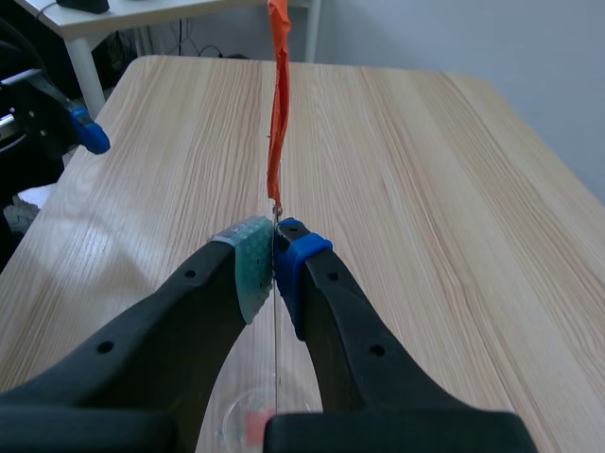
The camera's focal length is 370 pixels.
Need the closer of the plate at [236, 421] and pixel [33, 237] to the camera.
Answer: plate at [236, 421]
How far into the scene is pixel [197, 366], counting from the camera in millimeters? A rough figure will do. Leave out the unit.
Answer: 83
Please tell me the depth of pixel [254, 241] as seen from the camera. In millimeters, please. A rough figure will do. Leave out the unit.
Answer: 110
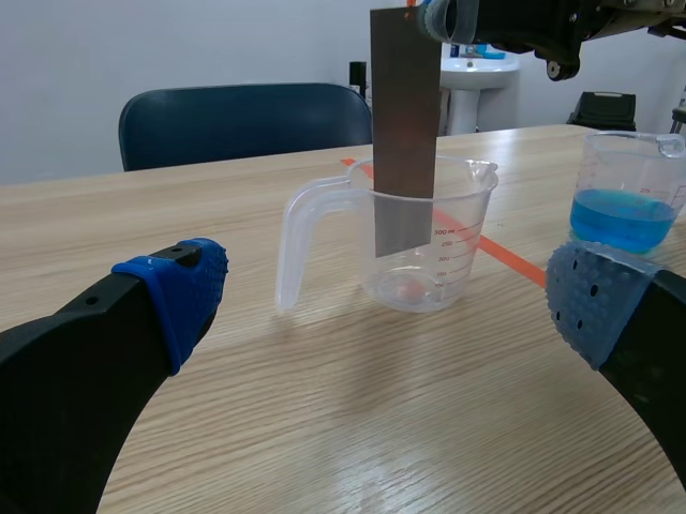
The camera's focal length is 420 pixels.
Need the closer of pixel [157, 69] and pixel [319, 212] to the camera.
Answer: pixel [319, 212]
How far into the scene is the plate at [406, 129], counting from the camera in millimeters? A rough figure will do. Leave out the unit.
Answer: 258
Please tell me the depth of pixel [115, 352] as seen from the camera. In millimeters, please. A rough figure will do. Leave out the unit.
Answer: 76
